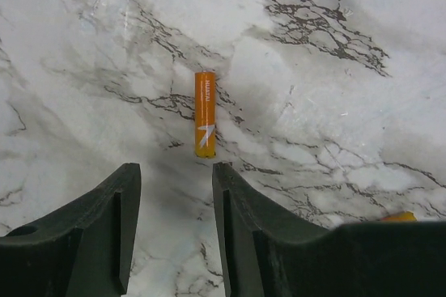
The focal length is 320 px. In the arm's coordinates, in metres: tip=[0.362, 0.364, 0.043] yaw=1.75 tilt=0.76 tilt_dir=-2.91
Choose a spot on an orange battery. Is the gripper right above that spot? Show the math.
Orange battery: at (204, 125)
Where the gripper would land: (180, 160)
Gap right in the picture ~ 0.013 m
Gap up in the picture ~ 0.019 m
Picture right, in the arm's axes = (cos(yaw), sin(yaw)) = (cos(1.75), sin(1.75)) = (-0.178, 0.984)
Picture up, in the arm's axes = (-sin(yaw), cos(yaw)) = (-0.984, -0.178)
Move = gap right * picture right + gap up * picture up = 0.013 * (-0.178, 0.984) + 0.019 * (-0.984, -0.178) = (-0.021, 0.009) m
New position = tip + move = (0.362, 0.364) + (-0.021, 0.009) = (0.341, 0.373) m
Distance to move = sqrt((-0.021)**2 + 0.009**2) = 0.023 m
Lined up (within 0.02 m)? 0.023 >= 0.02, so no
